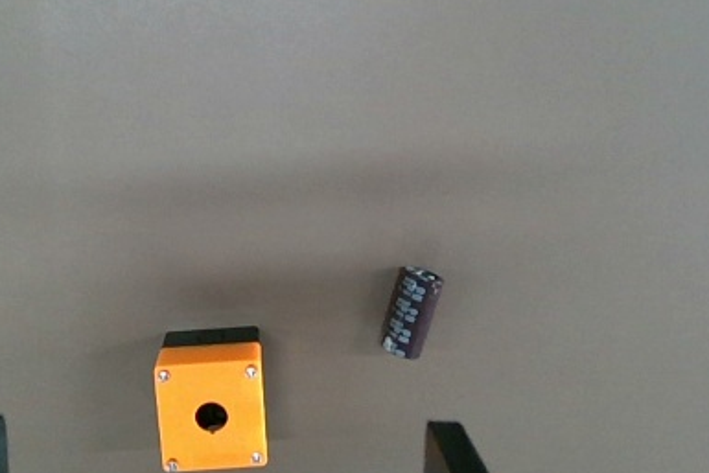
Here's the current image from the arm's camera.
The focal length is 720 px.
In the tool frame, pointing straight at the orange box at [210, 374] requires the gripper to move down.
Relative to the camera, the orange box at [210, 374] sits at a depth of 47.9 centimeters.
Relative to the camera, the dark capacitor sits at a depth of 51.3 centimeters.
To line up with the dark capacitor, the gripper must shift right.
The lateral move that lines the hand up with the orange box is 2.6 centimeters to the left.
